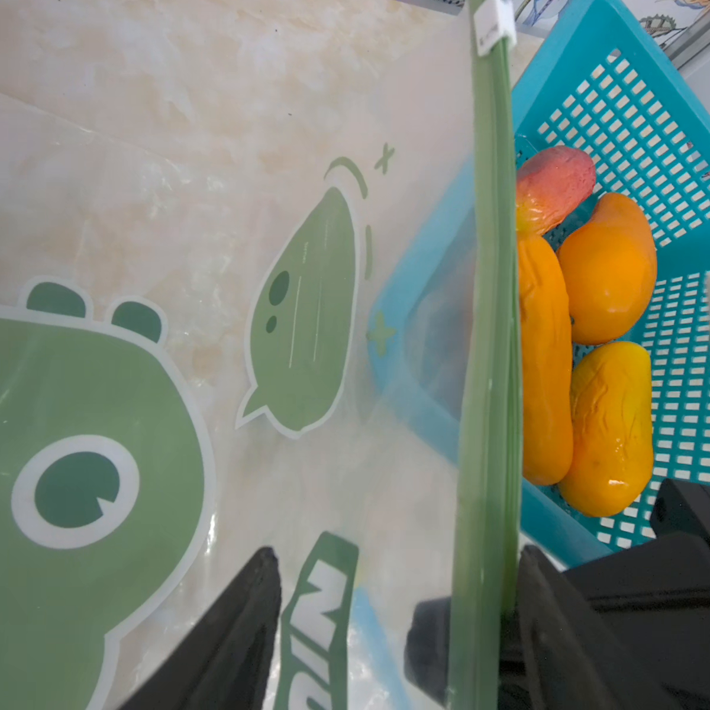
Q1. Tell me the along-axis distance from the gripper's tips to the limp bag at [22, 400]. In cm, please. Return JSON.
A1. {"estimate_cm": 8.1}

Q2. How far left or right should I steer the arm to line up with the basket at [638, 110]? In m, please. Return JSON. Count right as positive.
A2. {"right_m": 0.197}

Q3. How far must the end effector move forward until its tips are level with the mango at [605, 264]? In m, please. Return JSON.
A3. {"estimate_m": 0.218}

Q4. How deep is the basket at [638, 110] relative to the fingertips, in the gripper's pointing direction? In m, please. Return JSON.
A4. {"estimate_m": 0.313}

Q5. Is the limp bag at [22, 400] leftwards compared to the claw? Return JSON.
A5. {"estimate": true}

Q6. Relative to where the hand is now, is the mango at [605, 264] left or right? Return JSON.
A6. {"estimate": "right"}

